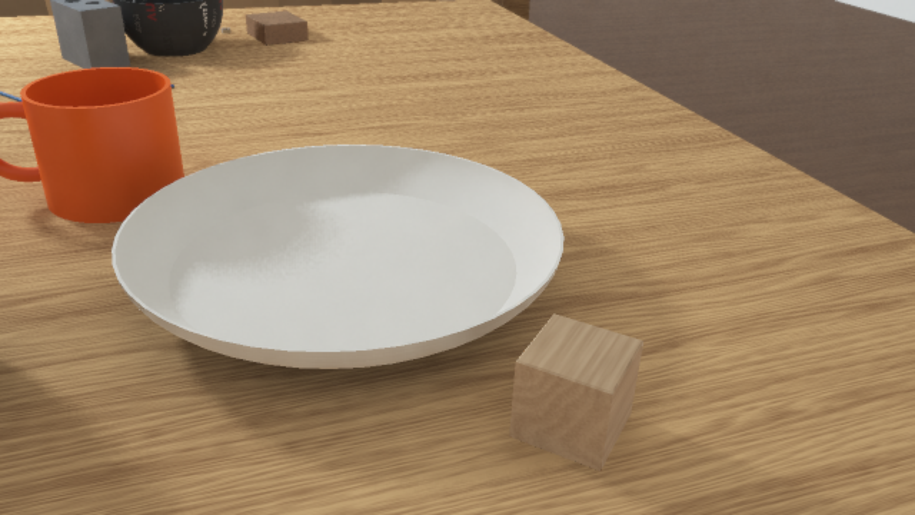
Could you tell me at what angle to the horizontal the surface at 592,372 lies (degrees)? Approximately 0°.
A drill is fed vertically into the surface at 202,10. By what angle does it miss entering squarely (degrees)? Approximately 87°.
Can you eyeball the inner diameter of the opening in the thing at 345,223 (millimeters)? Approximately 242 mm.
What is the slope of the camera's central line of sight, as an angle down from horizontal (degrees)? Approximately 29°.
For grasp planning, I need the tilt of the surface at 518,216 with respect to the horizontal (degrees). Approximately 42°.
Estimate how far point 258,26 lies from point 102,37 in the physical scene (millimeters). Approximately 184 mm.
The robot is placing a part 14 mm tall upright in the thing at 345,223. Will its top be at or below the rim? Yes.
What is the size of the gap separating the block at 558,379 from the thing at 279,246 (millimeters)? Approximately 23 mm.
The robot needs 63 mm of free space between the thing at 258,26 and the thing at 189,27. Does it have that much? No.
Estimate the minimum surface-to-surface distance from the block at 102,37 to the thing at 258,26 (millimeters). Approximately 155 mm.
